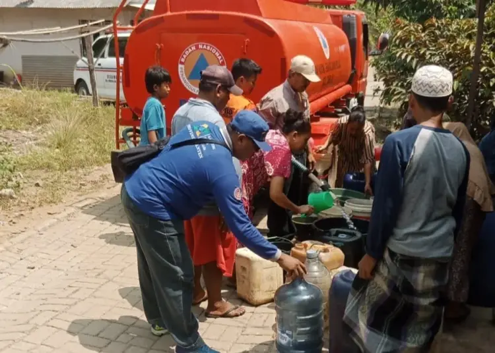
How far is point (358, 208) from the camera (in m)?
4.949
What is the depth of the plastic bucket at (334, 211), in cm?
499.2
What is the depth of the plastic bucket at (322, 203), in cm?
499.6
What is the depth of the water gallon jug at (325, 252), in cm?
407.0
